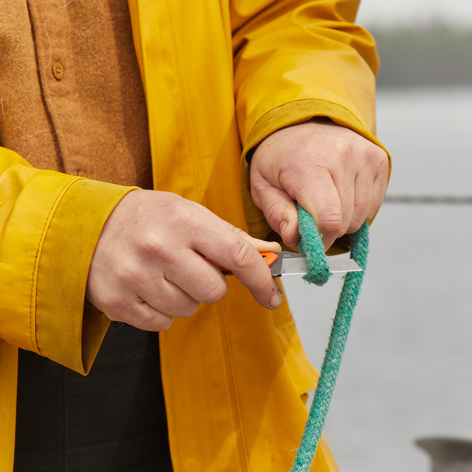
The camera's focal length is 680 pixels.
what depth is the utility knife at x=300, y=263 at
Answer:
About 48.9 centimetres.
